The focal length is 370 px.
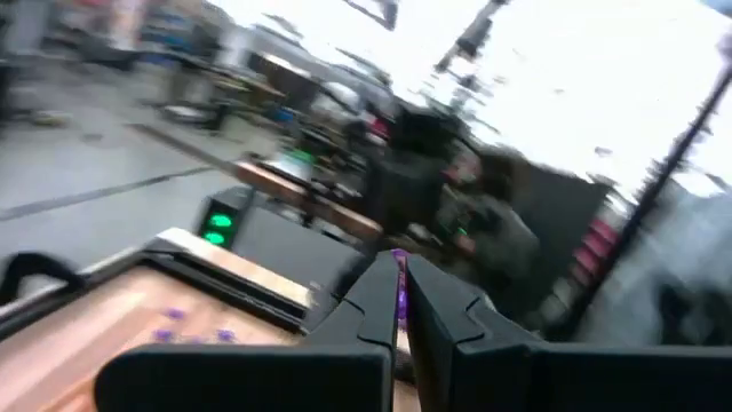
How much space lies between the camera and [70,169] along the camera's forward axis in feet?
9.16

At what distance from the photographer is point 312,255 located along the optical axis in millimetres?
1612

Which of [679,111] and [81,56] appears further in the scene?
[81,56]

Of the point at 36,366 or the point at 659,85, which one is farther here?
the point at 659,85

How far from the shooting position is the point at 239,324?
2.014ft

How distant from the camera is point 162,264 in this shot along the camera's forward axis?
0.65 metres

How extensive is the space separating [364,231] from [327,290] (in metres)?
0.88

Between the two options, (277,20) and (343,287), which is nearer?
(343,287)

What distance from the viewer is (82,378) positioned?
405mm

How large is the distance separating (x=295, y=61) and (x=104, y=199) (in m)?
3.32

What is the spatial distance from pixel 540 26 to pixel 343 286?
4041mm

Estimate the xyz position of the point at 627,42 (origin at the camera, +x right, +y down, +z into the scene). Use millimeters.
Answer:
(2435, -1560, 3440)

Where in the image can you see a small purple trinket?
(399, 288)

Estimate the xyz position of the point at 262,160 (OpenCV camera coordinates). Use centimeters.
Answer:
(-53.8, -24.5, 188.5)

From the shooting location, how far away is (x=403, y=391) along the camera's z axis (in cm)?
64.5

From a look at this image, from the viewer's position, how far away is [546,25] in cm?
366.7

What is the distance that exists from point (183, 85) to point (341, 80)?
240.6cm

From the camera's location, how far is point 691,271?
6.614 feet
